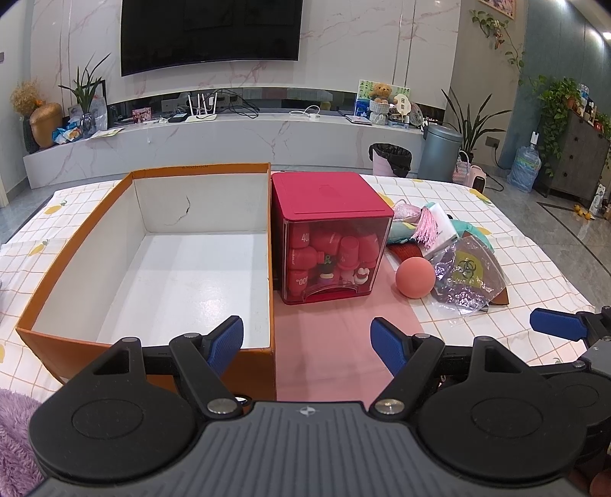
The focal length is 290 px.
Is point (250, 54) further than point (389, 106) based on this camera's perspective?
No

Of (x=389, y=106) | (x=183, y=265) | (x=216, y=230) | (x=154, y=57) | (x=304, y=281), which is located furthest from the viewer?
(x=389, y=106)

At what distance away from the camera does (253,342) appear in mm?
280

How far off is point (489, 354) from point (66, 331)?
313 mm

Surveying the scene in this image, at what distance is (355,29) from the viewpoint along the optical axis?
1411 mm

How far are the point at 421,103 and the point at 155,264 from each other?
2.11m

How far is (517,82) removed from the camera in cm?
161.7

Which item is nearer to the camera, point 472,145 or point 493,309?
point 493,309

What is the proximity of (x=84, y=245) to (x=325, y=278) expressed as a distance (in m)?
0.27

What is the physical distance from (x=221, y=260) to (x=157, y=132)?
61.90 inches

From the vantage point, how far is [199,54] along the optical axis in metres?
1.35

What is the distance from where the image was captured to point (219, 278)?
34.7cm

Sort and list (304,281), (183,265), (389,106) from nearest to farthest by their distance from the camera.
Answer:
(304,281), (183,265), (389,106)

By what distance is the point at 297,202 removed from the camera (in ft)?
0.93

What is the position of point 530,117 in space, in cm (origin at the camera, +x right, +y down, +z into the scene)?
(206.6, -127.2, 178.4)

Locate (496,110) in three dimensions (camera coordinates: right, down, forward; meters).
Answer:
(1.618, -1.236, 1.796)

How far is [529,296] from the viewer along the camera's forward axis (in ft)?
1.18

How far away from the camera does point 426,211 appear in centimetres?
42.4

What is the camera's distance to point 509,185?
2.04 meters

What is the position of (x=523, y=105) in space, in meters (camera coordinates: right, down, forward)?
(1.941, -1.342, 1.722)

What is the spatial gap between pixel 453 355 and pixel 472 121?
2351mm

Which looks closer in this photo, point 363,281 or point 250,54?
point 363,281

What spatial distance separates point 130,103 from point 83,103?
376 millimetres
